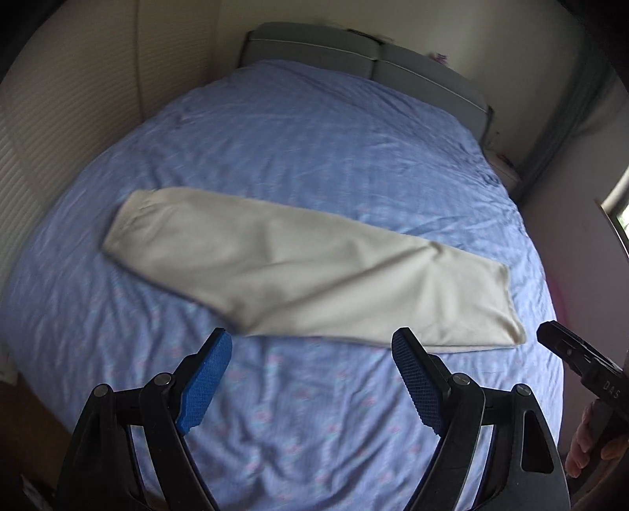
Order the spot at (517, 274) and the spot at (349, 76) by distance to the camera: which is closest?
The spot at (517, 274)
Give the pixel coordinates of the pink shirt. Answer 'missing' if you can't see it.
missing
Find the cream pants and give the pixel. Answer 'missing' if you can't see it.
(298, 271)
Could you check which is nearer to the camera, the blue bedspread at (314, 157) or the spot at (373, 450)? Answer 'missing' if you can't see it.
The spot at (373, 450)
